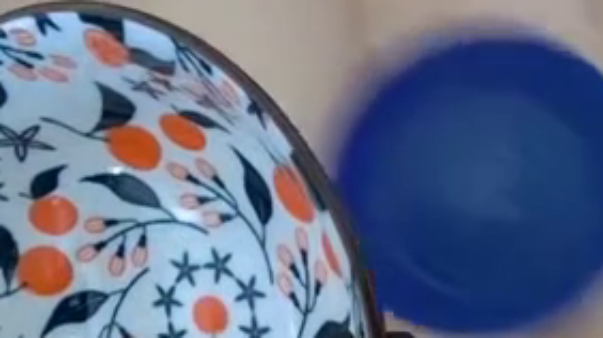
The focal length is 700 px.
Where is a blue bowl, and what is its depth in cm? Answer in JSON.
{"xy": [490, 148], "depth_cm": 30.4}
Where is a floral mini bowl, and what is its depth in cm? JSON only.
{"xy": [105, 277], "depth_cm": 15.9}
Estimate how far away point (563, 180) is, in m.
0.297
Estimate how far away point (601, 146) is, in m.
0.272
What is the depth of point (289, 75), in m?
0.329
